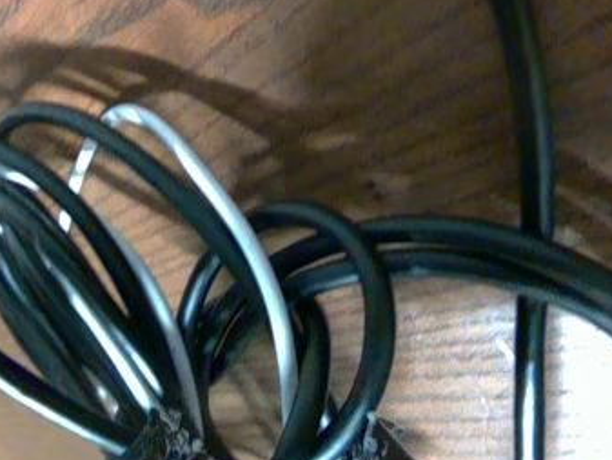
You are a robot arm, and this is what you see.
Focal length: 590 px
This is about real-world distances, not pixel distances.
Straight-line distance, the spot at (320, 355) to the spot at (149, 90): 6.4 centimeters.
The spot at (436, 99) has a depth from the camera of 9.3 centimeters.
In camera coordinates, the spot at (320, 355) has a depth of 10.3 centimeters.
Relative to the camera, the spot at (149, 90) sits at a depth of 12.0 centimeters.
